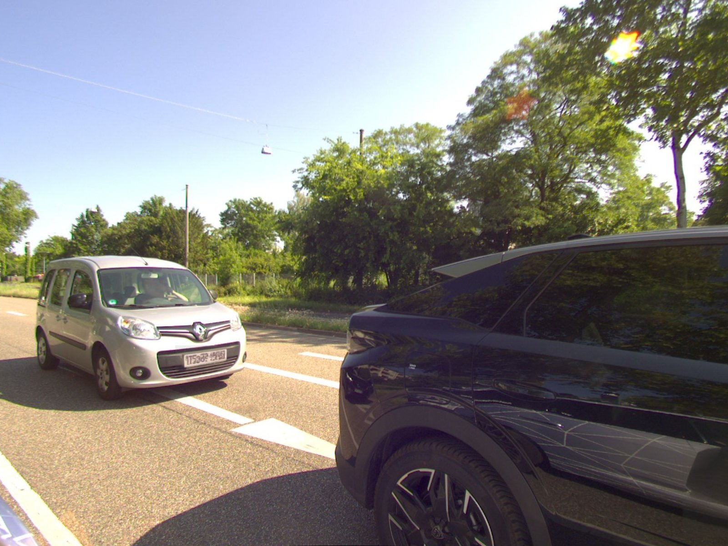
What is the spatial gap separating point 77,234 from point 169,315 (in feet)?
253

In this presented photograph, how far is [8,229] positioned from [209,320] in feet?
298

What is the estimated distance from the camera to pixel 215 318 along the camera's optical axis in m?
5.80

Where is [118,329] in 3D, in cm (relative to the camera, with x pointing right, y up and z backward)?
(-283, -63, -514)

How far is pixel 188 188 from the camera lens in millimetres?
47936

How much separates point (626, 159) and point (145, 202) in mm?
52864

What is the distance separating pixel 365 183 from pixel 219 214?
45246 millimetres

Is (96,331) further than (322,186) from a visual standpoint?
No

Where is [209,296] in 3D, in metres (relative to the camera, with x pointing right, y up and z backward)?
(-2.36, -0.35, -6.82)

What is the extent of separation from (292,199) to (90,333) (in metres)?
68.8

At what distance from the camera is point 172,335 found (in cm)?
525

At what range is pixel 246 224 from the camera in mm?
60293

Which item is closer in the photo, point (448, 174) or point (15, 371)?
point (15, 371)

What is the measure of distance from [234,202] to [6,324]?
50450mm

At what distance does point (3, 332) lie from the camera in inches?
479

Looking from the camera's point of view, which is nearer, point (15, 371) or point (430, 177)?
point (15, 371)

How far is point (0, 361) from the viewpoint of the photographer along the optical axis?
26.1ft

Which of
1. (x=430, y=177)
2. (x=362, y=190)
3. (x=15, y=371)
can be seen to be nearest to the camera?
(x=15, y=371)

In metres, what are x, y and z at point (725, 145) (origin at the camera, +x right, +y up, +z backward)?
(12.54, 4.31, -16.29)

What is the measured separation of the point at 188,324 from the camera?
5.39 meters

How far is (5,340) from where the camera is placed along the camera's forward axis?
34.5 ft

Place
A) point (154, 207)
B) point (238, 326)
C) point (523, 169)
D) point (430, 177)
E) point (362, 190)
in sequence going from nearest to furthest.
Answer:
point (238, 326) → point (523, 169) → point (362, 190) → point (430, 177) → point (154, 207)

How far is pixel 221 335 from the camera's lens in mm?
5492
